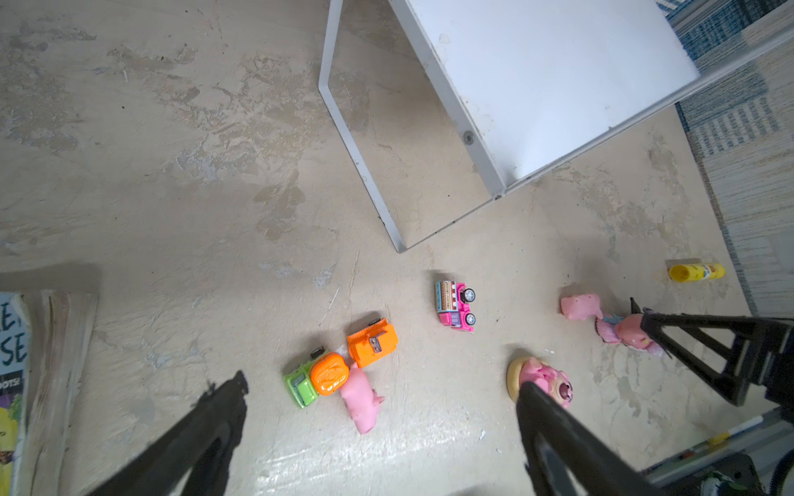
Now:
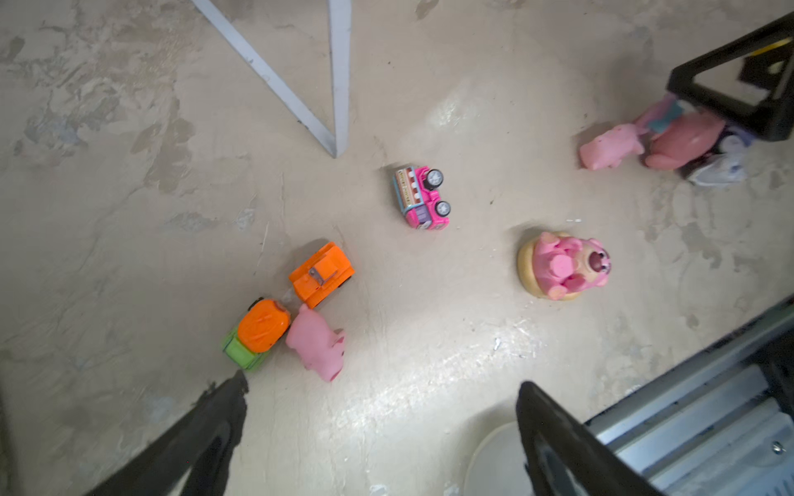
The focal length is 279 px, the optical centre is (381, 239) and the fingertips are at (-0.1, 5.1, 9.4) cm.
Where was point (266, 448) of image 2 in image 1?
[293, 478]
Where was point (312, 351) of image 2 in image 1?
[359, 405]
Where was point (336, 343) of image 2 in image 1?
[378, 403]
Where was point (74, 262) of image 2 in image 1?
[183, 273]
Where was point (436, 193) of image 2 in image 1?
[468, 306]
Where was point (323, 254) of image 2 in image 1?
[381, 328]
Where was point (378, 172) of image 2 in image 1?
[425, 273]
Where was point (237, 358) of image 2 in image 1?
[303, 395]
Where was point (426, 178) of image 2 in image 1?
[463, 293]
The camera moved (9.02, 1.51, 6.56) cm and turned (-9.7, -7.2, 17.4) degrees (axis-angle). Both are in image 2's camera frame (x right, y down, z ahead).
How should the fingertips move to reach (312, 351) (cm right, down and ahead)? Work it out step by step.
Match in image 1: (359, 405)
Lens distortion: small
Without the rotation = (359, 405) rotated by (9.7, 7.2, -17.4) degrees = (434, 342)
Disparity in x = 434 − 312 = 122 px
Pixels from centre = 434 − 381 = 53 px
Depth = (focal length × move right − pixels from centre × move ahead) ÷ disparity = (279 × 9.02 − 53 × 6.56) ÷ 122 = (2516.58 − 347.68) ÷ 122 = 2168.9 ÷ 122 = 17.8 cm
Right of the camera ≈ -4.4 cm
Down from the camera ≈ 6.7 cm
Offset = (right, down, depth) − fingertips = (-4.4, 6.7, 17.8) − (-0.1, 5.1, 9.4) = (-4.3, 1.6, 8.4) cm
Would closing now pinch that exact spot? no
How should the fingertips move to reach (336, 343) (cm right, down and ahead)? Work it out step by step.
Match in image 1: (378, 403)
Lens distortion: small
Without the rotation = (378, 403) rotated by (9.7, 7.2, -17.4) degrees = (451, 336)
Disparity in x = 451 − 336 = 115 px
Pixels from centre = 451 − 381 = 70 px
Depth = (focal length × move right − pixels from centre × move ahead) ÷ disparity = (279 × 9.02 − 70 × 6.56) ÷ 115 = (2516.58 − 459.2) ÷ 115 = 2057.38 ÷ 115 = 17.9 cm
Right of the camera ≈ -2.9 cm
Down from the camera ≈ 6.3 cm
Offset = (right, down, depth) − fingertips = (-2.9, 6.3, 17.9) − (-0.1, 5.1, 9.4) = (-2.8, 1.2, 8.5) cm
Would closing now pinch that exact spot? no
